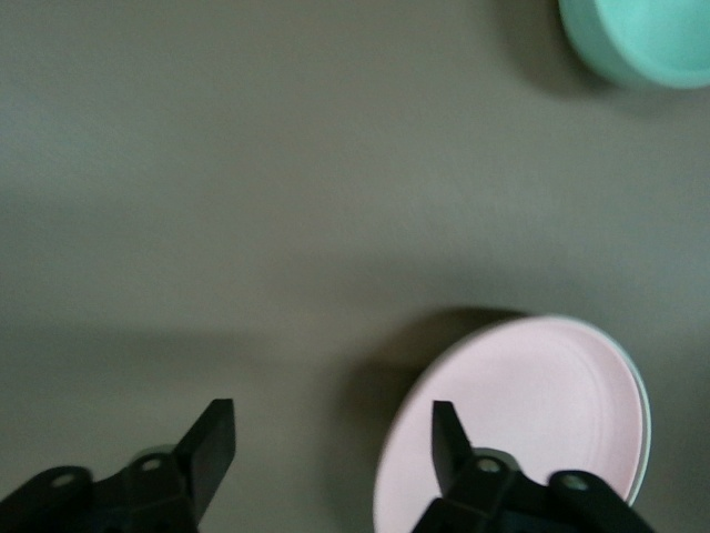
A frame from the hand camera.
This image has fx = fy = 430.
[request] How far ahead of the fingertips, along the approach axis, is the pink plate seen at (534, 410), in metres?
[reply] 0.115 m or so.
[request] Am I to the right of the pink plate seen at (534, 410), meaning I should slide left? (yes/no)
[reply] no
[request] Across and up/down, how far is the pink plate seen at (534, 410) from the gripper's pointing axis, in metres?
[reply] Move the gripper 0.126 m to the right and 0.039 m down.
